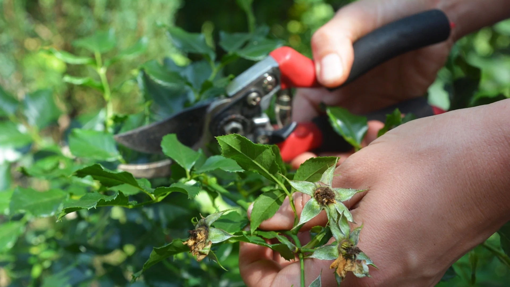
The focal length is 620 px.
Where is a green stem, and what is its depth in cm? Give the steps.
Location: (106, 91)
Edge pixels: (99, 53), (107, 131)
Span in the image = √((107 - 99)² + (131 - 53)²) = 78 px
True span ≈ 4.9 cm
Distance = focal length × true span / span in the image = 620 × 4.9 / 78 = 38.9 cm
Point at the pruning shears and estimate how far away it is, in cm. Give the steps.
Location: (278, 91)
Edge pixels: (120, 165), (449, 34)
Span in the image = √((449 - 120)² + (165 - 34)²) = 354 px
True span ≈ 22.1 cm
Distance = focal length × true span / span in the image = 620 × 22.1 / 354 = 38.7 cm
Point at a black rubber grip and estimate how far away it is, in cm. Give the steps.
Location: (378, 115)
Edge pixels: (313, 150), (426, 102)
Span in the image = √((426 - 313)² + (150 - 102)²) = 123 px
True span ≈ 8.5 cm
Distance = focal length × true span / span in the image = 620 × 8.5 / 123 = 42.8 cm
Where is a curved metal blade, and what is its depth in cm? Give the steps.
Location: (165, 127)
Edge pixels: (117, 141), (204, 118)
Span in the image = √((204 - 117)² + (141 - 118)²) = 90 px
True span ≈ 5.3 cm
Distance = focal length × true span / span in the image = 620 × 5.3 / 90 = 36.5 cm
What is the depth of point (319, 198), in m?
0.27
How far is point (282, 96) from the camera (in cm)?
40.0
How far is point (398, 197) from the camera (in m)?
0.28
